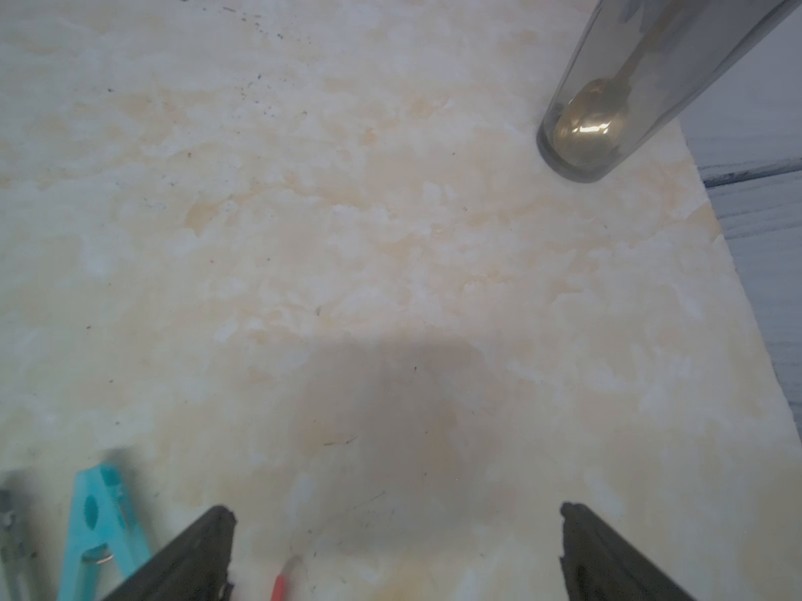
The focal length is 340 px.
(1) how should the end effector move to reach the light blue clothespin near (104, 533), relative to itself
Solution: 112 millimetres to the left, 37 millimetres down, 15 millimetres forward.
